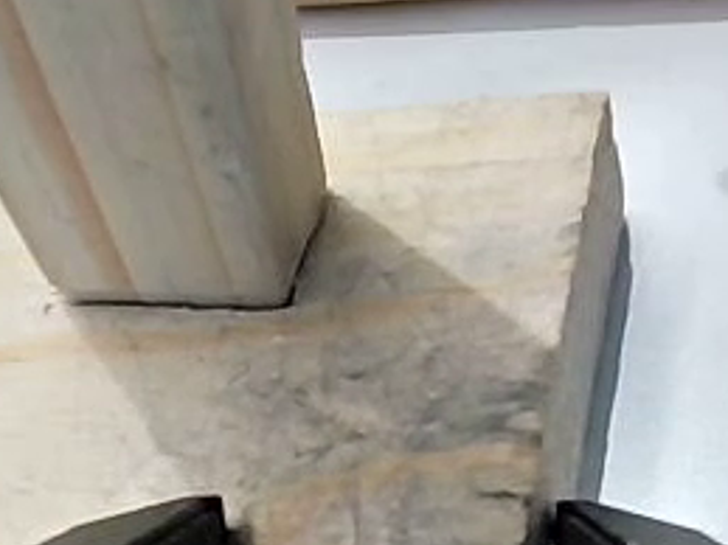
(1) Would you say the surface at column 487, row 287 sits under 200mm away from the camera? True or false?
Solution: True
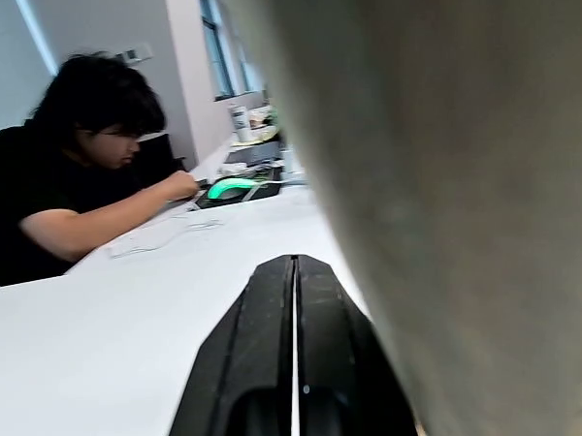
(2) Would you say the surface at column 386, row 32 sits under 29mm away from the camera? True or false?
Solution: False
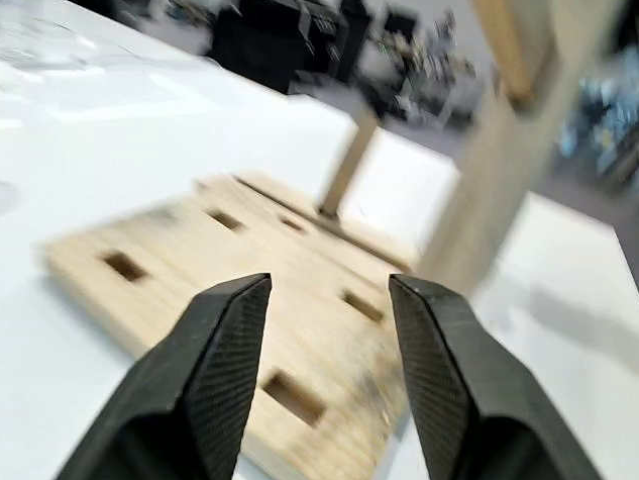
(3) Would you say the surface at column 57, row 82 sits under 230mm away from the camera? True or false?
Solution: False
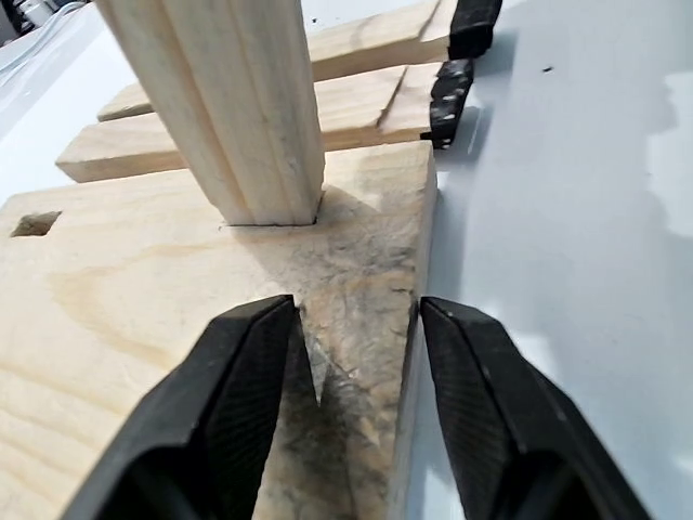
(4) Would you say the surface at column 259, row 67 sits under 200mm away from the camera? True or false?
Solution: True
